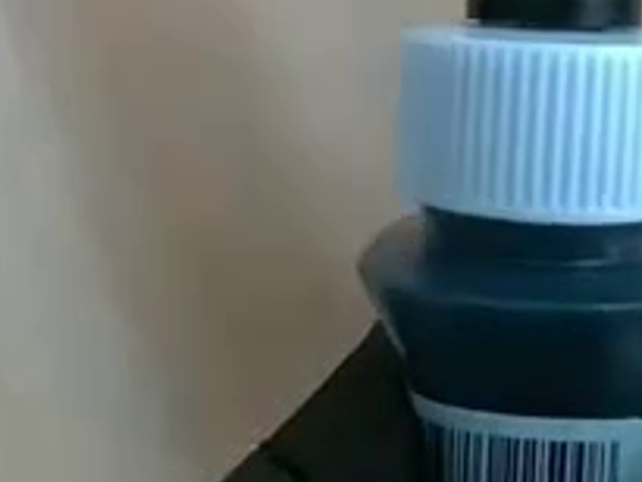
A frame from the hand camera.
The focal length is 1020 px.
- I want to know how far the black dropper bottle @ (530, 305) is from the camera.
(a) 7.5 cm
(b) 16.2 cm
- (a) 7.5 cm
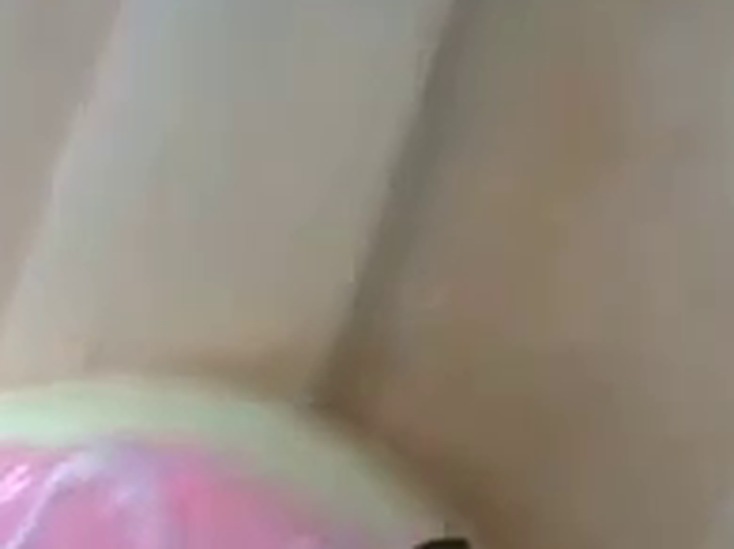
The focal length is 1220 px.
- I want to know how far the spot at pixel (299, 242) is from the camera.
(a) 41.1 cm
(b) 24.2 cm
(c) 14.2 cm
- (c) 14.2 cm
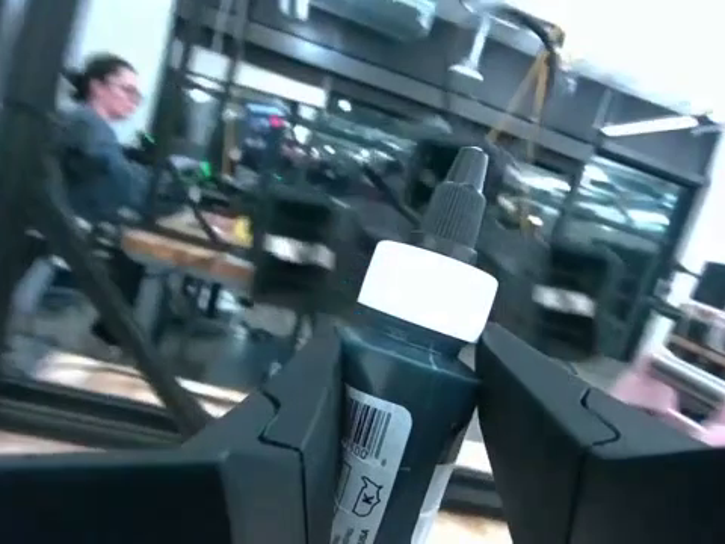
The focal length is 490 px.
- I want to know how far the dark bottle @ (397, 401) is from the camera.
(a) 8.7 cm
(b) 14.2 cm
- (a) 8.7 cm
